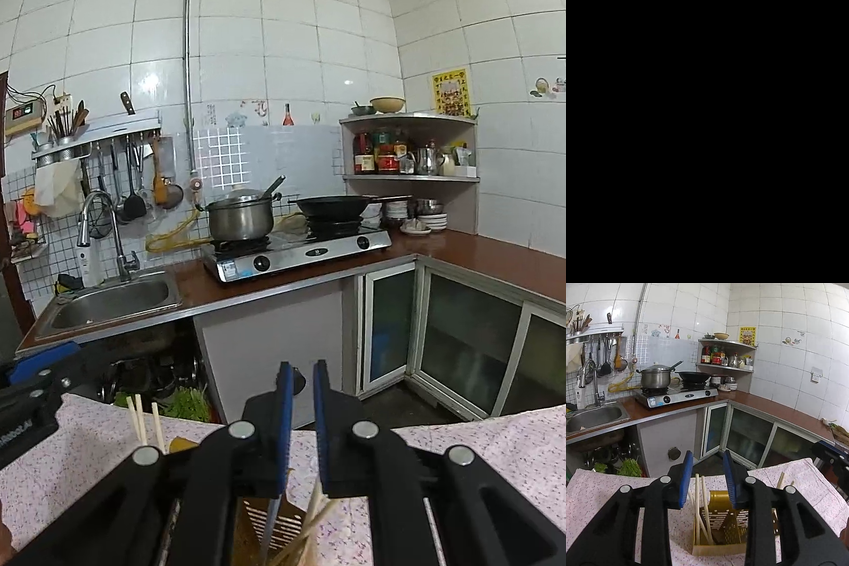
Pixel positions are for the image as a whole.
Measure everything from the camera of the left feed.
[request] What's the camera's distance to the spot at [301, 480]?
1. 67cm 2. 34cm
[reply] 2. 34cm
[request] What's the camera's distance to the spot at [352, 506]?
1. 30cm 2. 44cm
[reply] 1. 30cm
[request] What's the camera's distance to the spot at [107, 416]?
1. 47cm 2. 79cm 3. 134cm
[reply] 1. 47cm
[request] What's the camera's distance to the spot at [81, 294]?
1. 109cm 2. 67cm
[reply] 1. 109cm
